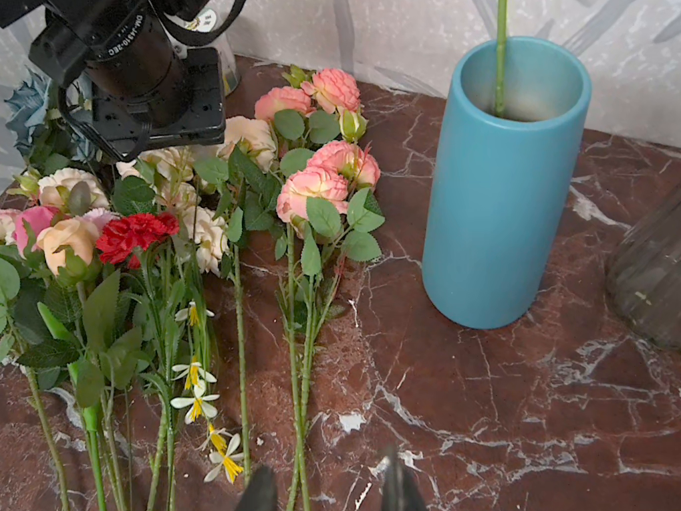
Operator: Tracing a straight line with your finger from the red carnation toward the blue vase, do you move right or left?
Robot: right
Operator: Was the camera aimed too far right to have the blue vase centred?
Robot: no
Operator: With 12 o'clock as straight ahead, which is closer to the direction of the red carnation for a viewer in front of the camera looking back at it: 3 o'clock or 9 o'clock?
Robot: 3 o'clock
Operator: A rangefinder aimed at the blue vase accidentally measured the red carnation instead. Is the resulting reading for the blue vase too high or too low?
Robot: too high
